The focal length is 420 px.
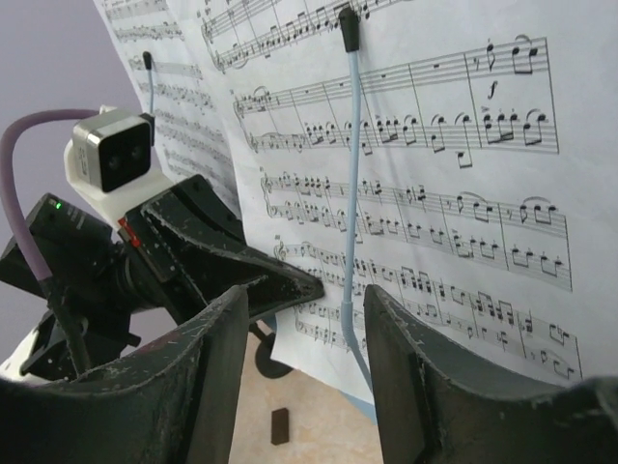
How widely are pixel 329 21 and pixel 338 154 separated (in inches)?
2.13

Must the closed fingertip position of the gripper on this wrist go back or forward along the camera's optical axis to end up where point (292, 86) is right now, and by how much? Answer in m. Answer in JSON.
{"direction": "forward", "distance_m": 0.034}

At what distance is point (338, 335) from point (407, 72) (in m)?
0.161

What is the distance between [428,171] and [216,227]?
16.9cm

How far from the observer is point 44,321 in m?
0.359

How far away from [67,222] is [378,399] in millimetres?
270

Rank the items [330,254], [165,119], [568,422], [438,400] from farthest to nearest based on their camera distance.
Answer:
[165,119], [330,254], [438,400], [568,422]

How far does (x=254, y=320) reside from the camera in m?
0.269

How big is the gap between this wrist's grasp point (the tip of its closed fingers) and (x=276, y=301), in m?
0.115

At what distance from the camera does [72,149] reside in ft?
0.828

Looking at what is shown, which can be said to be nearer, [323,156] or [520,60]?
[520,60]

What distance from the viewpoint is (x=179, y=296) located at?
0.277 meters

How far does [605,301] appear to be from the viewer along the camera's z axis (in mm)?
108

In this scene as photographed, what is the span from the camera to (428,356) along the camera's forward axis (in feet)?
0.273

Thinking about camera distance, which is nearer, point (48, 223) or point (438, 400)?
point (438, 400)

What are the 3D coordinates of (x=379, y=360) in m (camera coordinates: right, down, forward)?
(0.019, 0.035, 0.114)

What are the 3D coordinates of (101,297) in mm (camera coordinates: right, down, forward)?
(-162, 51, 327)

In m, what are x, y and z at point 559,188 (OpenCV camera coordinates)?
(0.065, -0.011, 0.106)

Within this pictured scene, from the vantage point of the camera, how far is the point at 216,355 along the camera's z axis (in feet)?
0.316

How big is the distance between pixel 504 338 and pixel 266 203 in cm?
15.3

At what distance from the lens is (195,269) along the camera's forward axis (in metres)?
0.270

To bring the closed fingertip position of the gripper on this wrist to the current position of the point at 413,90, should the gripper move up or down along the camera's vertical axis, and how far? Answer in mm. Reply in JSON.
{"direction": "up", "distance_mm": 66}

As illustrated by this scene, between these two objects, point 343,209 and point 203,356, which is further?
point 343,209

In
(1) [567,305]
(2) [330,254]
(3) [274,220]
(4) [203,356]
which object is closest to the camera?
(4) [203,356]

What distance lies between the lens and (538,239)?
0.118 meters

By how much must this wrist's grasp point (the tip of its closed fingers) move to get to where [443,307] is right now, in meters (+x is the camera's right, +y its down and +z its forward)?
(0.056, 0.010, 0.021)
